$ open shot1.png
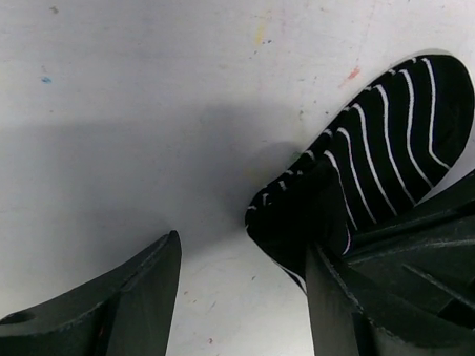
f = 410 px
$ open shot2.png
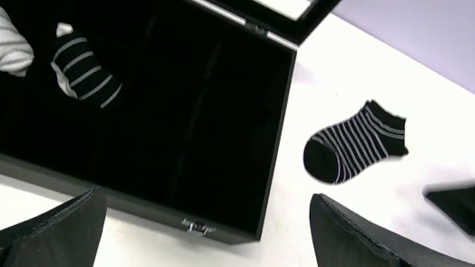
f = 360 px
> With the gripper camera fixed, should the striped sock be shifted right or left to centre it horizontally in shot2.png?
right
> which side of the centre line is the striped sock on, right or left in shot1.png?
right
